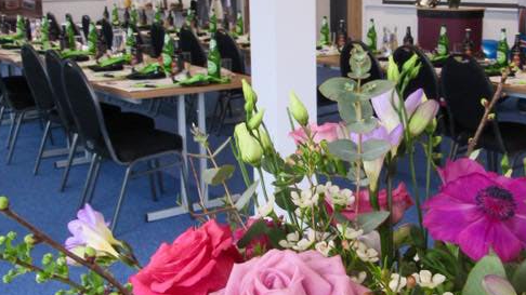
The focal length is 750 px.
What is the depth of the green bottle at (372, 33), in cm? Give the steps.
Endpoints: (372, 18), (372, 52)
Actual size ≈ 29.6 cm
Apparent size = 52 − 18 = 34 px
Depth = focal length × actual size ÷ apparent size = 750 × 29.6 ÷ 34 = 652.9 cm
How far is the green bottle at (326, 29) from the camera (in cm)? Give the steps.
Endpoints: (324, 16), (326, 46)
Actual size ≈ 27.9 cm
Apparent size = √((326 − 324)² + (46 − 16)²) = 30 px
Depth = focal length × actual size ÷ apparent size = 750 × 27.9 ÷ 30 = 697.5 cm
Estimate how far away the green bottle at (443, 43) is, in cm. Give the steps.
Endpoints: (443, 25), (443, 57)
Actual size ≈ 26.5 cm
Apparent size = 57 − 25 = 32 px
Depth = focal length × actual size ÷ apparent size = 750 × 26.5 ÷ 32 = 621.1 cm
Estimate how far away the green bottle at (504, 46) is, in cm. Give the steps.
Endpoints: (504, 29), (502, 67)
Actual size ≈ 28.4 cm
Apparent size = √((504 − 502)² + (67 − 29)²) = 38 px
Depth = focal length × actual size ÷ apparent size = 750 × 28.4 ÷ 38 = 560.5 cm
